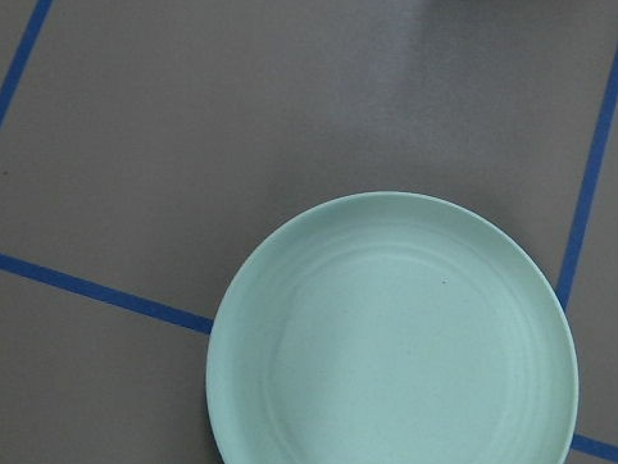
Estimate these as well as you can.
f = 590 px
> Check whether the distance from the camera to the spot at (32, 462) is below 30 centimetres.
no
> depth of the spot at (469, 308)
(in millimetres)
Close to 382 millimetres.
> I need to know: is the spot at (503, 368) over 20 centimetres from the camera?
yes
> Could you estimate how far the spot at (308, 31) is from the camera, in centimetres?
42.7 centimetres.
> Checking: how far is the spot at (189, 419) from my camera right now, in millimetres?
The camera is 386 millimetres from the spot at (189, 419).
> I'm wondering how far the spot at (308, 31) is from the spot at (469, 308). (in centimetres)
approx 22.5 centimetres
